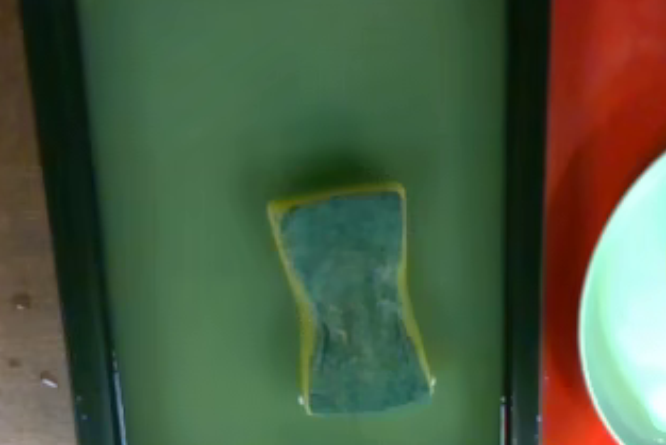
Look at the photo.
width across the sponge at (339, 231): 45 mm
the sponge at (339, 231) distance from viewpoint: 278 mm
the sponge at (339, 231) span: 93 mm
